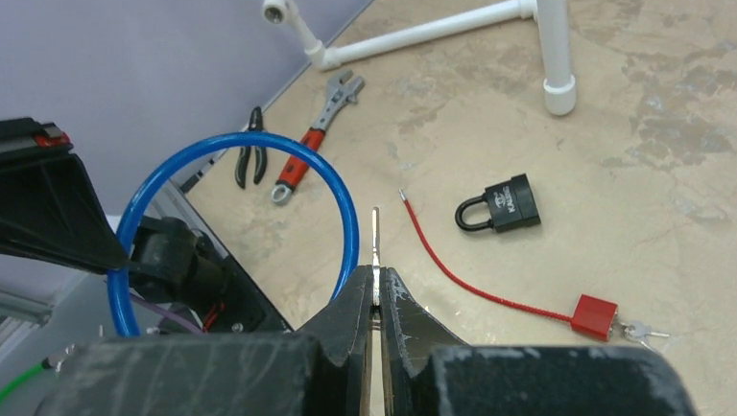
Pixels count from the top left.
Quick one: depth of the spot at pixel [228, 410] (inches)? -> Estimated at 1.2 in.
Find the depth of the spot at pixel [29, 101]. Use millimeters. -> 593 mm from the camera.
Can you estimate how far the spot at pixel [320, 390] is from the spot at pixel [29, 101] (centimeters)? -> Straight line: 74.7 cm.
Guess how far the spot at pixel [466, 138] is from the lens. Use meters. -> Roughly 0.536 m.
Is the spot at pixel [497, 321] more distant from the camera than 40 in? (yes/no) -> No.
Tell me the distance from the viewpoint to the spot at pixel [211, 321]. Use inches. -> 21.6 in, roughly.
